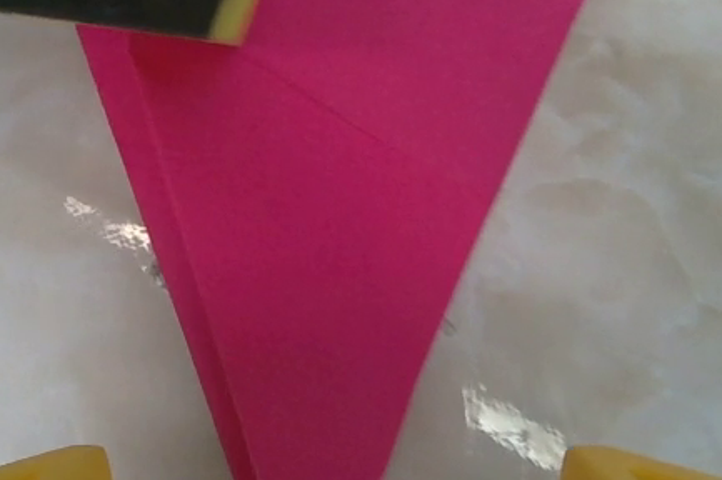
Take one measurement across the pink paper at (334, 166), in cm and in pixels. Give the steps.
Real size ≈ 8.9 cm
Edge pixels: (90, 63), (478, 228)
Apparent size = √((478 − 90)² + (228 − 63)²) = 422 px
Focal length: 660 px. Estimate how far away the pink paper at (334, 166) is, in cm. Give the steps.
Distance from the camera = focal length × real size / apparent size = 660 × 8.9 / 422 = 13.9 cm
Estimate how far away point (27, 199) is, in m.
0.131
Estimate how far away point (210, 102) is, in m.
0.136
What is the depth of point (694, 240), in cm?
14.9
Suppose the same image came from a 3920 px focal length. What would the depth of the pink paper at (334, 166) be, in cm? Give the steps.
Distance from the camera = focal length × real size / apparent size = 3920 × 8.9 / 422 = 82.7 cm
